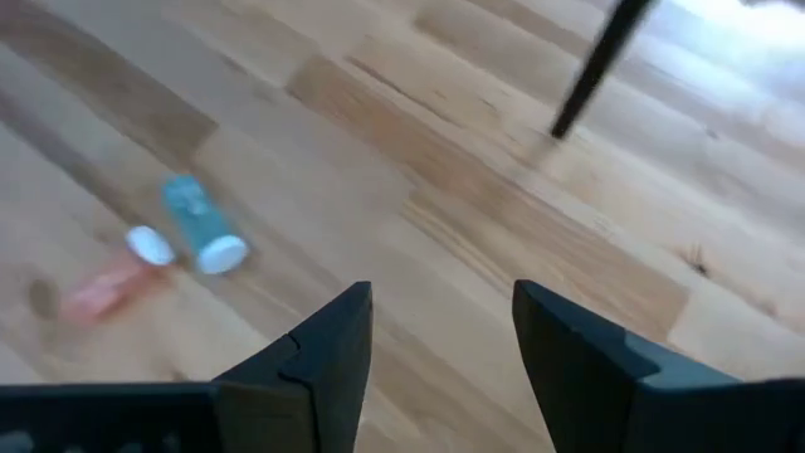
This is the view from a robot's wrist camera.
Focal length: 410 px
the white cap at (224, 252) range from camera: 0.233 m
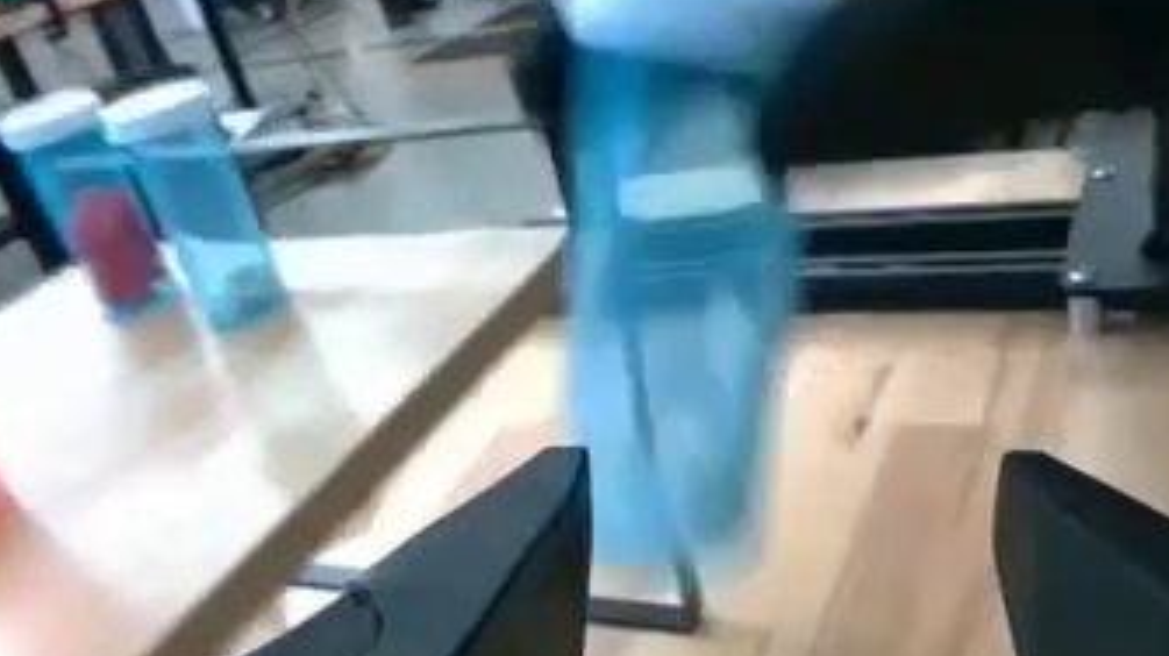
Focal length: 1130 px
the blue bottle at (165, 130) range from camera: 0.283 m
